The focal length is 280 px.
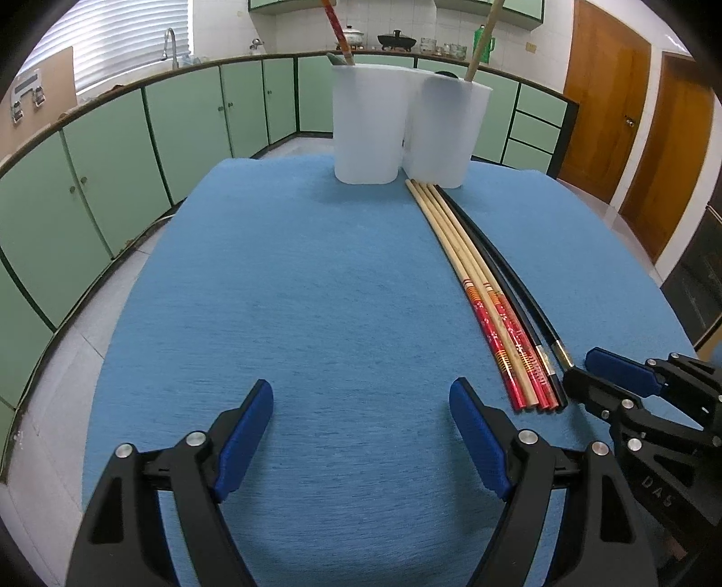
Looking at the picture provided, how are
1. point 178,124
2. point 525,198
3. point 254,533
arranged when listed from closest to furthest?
point 254,533, point 525,198, point 178,124

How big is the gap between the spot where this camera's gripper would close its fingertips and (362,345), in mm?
20

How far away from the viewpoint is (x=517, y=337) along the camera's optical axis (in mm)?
143

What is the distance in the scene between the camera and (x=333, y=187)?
0.830ft

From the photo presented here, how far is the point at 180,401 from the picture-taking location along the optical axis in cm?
11.5

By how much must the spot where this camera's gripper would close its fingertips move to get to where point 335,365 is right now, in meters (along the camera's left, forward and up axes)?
(0.012, 0.004, 0.005)

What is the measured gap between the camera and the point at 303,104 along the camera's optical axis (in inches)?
68.38

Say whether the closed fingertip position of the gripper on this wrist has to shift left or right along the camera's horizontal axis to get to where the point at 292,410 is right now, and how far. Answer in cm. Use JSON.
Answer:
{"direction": "left", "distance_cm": 3.1}

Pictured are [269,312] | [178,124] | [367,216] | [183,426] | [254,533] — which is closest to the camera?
[254,533]

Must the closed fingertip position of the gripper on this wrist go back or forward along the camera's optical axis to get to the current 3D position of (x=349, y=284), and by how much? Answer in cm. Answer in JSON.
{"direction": "forward", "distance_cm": 3.9}

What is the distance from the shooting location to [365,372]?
5.25 inches

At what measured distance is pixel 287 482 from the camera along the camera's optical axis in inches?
3.82

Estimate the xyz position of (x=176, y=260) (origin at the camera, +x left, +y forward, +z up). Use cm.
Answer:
(14.5, 18.2, 3.6)

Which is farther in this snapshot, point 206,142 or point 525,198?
point 206,142

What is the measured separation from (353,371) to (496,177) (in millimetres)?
331

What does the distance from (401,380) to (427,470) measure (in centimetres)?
4.6

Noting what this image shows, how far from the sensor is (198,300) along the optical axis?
0.157m

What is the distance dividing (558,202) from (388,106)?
276 mm

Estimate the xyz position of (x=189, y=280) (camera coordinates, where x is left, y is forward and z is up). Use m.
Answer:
(0.121, 0.168, 0.019)

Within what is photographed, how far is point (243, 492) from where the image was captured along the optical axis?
0.300 ft

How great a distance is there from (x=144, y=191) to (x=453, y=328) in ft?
4.560

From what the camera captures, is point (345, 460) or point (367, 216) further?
point (367, 216)

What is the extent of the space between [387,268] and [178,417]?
0.506 ft

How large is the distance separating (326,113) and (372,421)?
2.290m

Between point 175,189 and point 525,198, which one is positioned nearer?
point 525,198

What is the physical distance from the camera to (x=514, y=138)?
144.0 cm

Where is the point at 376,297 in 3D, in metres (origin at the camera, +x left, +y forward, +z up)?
(-0.010, 0.164, 0.005)
